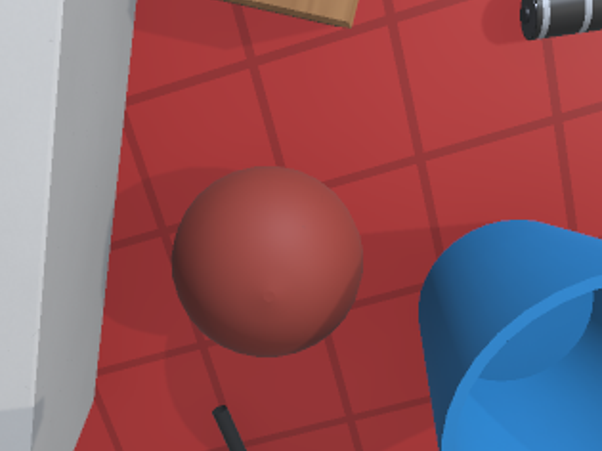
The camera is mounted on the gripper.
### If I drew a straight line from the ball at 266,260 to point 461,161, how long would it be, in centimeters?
~8.6 centimeters

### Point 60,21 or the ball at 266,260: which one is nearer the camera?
Point 60,21

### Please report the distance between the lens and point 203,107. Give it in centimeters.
~23.4 centimeters

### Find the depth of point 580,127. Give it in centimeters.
~24.5 centimeters

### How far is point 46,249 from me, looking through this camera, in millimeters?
~149 millimeters

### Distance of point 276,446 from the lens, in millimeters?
~269 millimeters

